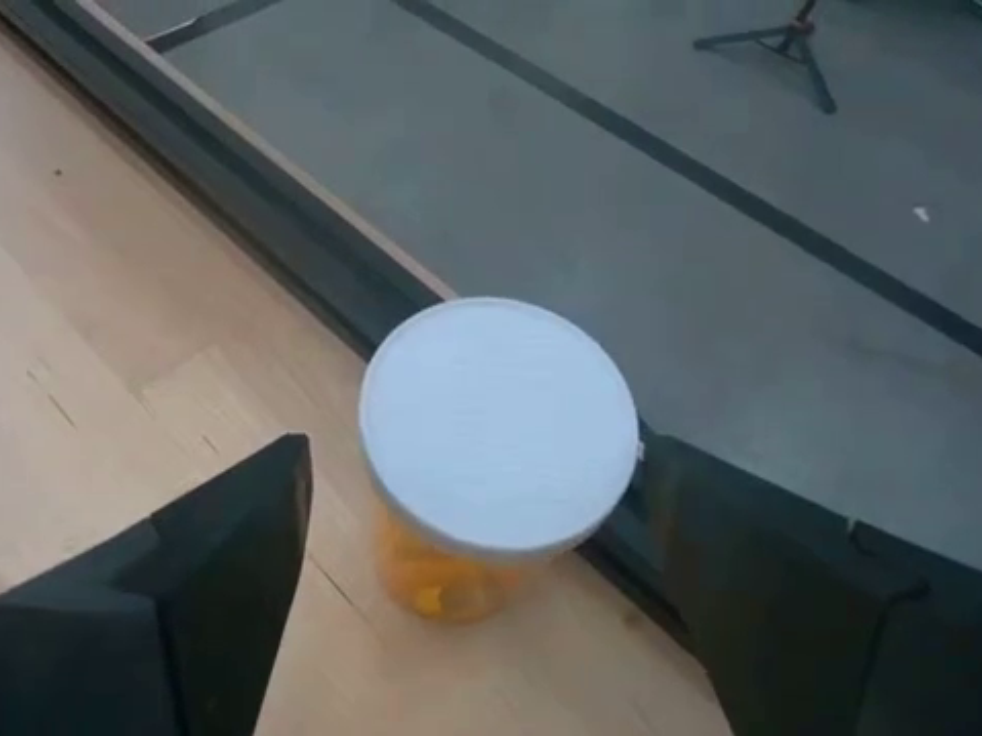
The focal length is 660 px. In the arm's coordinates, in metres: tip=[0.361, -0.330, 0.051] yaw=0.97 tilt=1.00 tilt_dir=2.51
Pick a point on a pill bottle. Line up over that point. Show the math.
Pill bottle: at (493, 464)
Spot straight below the gripper: (482, 476)
Error right in the picture ≈ 0.000 m
Error up in the picture ≈ -0.004 m
Picture right, in the arm's axes = (cos(yaw), sin(yaw)) = (cos(0.97), sin(0.97)) = (0.565, 0.825)
Picture up, in the arm's axes = (-sin(yaw), cos(yaw)) = (-0.825, 0.565)
Move = error right × picture right + error up × picture up = 0.000 × (0.565, 0.825) + (-0.004) × (-0.825, 0.565) = (0.003, -0.002) m
Target = tip + move = (0.361, -0.330) + (0.003, -0.002) = (0.364, -0.332) m
Length of the move = √(0.003² + (-0.002)²) = 0.004 m
Already lined up (within 0.02 m)? 0.004 < 0.02, so yes
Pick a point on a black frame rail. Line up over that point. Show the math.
Black frame rail: at (238, 195)
Spot straight below the gripper: (482, 476)
Error right in the picture ≈ -0.063 m
Error up in the picture ≈ 0.107 m
Picture right, in the arm's axes = (cos(yaw), sin(yaw)) = (cos(0.97), sin(0.97)) = (0.565, 0.825)
Picture up, in the arm's axes = (-sin(yaw), cos(yaw)) = (-0.825, 0.565)
Move = error right × picture right + error up × picture up = -0.063 × (0.565, 0.825) + 0.107 × (-0.825, 0.565) = (-0.124, 0.008) m
Target = tip + move = (0.361, -0.330) + (-0.124, 0.008) = (0.237, -0.322) m
Length of the move = √((-0.124)² + 0.008²) = 0.124 m
Already lined up (within 0.02 m)? 0.124 ≥ 0.02, so no
